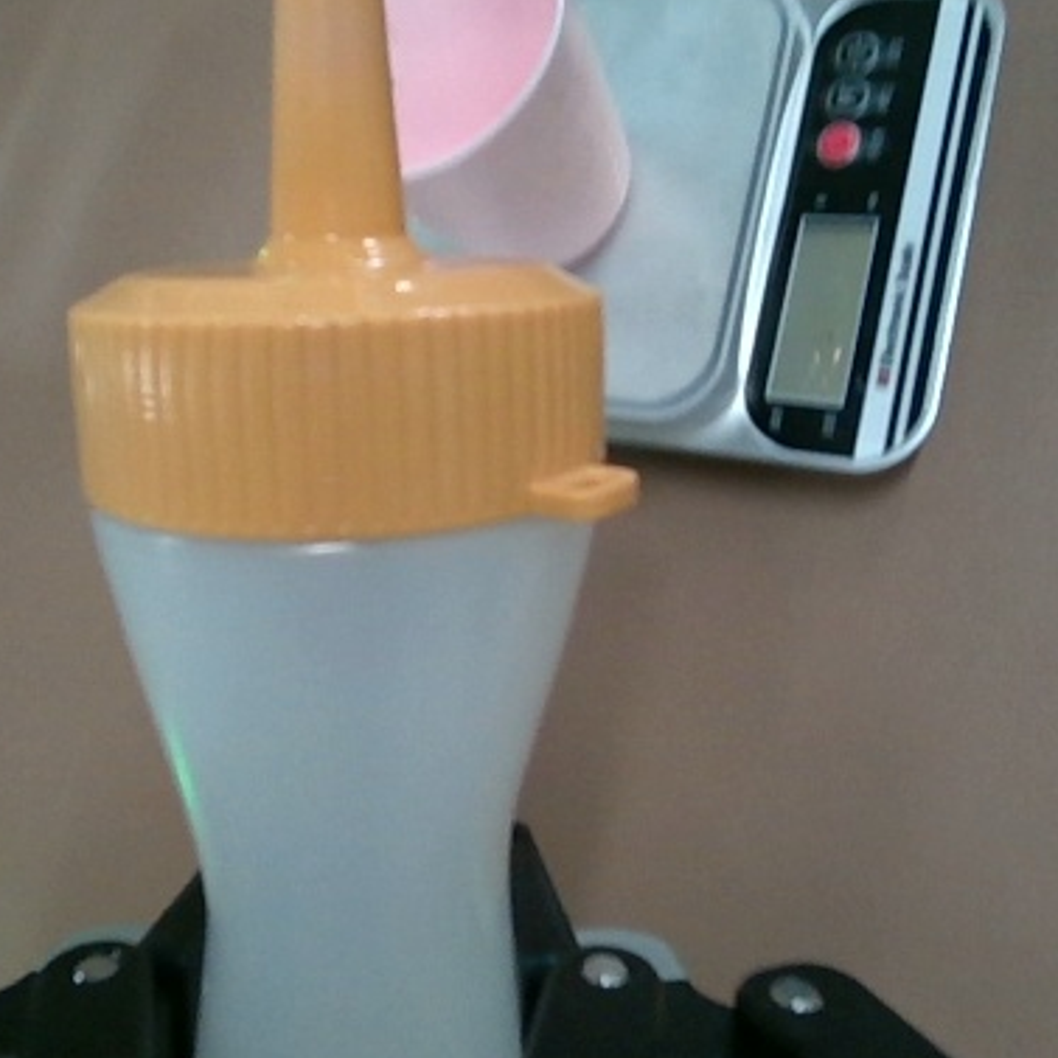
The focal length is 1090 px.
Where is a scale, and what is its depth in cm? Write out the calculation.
Pixel: (778, 265)
Endpoints: (623, 208), (970, 227)
Apparent span = √((970 − 623)² + (227 − 208)²) = 348 px
True span ≈ 9.5 cm
Distance = focal length × true span ÷ apparent span = 1090 × 9.5 ÷ 348 = 29.8 cm
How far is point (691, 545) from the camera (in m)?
0.327
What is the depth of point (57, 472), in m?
0.458
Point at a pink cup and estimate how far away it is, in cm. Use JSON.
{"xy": [512, 138], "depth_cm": 24.9}
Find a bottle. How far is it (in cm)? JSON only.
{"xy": [349, 484], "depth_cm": 8.5}
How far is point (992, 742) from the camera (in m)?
0.279
